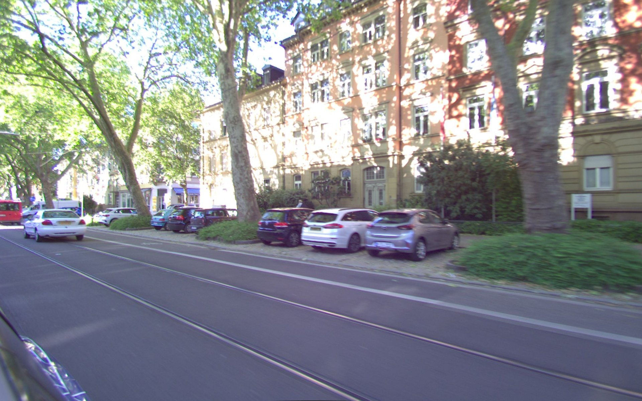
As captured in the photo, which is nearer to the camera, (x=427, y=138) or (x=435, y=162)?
(x=435, y=162)

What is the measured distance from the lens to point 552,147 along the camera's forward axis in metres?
7.31

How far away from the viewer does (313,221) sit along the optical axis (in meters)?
11.0

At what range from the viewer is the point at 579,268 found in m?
6.39

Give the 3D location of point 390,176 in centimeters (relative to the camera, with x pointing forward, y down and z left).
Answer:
(2217, -148, -494)

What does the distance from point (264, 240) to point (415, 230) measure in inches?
237

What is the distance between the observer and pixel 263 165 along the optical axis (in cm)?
3194

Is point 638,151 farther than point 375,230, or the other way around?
point 638,151

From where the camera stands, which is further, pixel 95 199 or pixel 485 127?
pixel 95 199

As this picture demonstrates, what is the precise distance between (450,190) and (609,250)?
10.1m

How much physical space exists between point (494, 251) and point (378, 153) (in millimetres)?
15712

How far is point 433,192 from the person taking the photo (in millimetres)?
16770

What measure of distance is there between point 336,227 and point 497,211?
9489 millimetres

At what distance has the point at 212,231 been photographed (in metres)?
14.8

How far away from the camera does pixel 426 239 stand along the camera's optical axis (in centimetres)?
944

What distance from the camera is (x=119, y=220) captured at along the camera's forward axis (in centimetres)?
2317

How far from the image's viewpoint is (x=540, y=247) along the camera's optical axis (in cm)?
704

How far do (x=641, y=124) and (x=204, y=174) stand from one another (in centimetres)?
3644

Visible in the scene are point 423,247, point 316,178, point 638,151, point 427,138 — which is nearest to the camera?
point 423,247

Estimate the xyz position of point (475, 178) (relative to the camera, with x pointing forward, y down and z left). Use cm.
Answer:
(1593, -96, -763)

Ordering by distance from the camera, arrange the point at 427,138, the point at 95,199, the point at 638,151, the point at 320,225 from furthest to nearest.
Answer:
the point at 95,199 > the point at 427,138 > the point at 638,151 > the point at 320,225

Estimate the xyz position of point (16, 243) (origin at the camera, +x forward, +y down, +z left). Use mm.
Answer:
(14512, 1868, 13025)

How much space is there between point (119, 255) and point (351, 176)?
1668 cm
